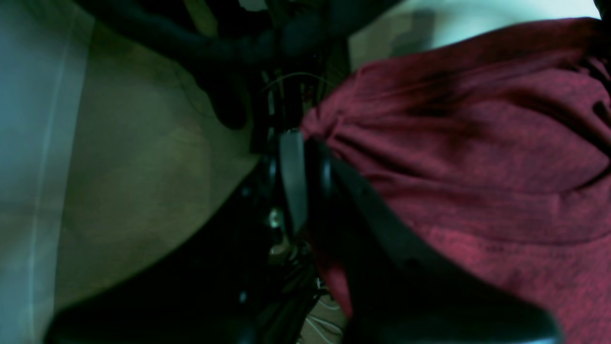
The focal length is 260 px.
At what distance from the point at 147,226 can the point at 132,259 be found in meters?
0.136

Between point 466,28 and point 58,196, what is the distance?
4.841ft

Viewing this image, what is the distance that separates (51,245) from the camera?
105.2 centimetres

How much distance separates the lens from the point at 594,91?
0.459ft

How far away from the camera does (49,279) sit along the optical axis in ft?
3.342

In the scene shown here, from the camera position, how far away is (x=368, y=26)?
16.8 centimetres

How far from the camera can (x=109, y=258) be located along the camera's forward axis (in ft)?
3.380

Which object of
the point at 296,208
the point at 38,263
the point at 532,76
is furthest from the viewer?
the point at 38,263

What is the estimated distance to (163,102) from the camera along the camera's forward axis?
111.9 cm

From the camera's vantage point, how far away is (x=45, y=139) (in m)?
1.047

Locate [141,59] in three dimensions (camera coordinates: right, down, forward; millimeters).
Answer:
(-745, -508, 1171)

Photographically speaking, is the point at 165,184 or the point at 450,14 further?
the point at 165,184

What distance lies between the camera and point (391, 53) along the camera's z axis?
0.163m

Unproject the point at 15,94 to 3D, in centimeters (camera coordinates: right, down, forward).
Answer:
(-106.3, -28.3, 93.3)

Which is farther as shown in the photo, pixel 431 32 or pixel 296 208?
pixel 431 32

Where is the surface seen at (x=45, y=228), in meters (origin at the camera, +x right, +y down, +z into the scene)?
(-1.060, 0.228, 1.045)

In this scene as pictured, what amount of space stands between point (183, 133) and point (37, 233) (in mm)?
693

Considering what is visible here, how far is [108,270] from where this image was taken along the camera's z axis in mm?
1023

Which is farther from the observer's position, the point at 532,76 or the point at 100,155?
the point at 100,155

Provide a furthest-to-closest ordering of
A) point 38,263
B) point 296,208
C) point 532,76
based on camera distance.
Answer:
point 38,263 > point 532,76 > point 296,208

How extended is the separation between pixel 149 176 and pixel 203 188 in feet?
0.791

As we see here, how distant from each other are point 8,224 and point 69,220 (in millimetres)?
178

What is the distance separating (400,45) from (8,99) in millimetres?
1367
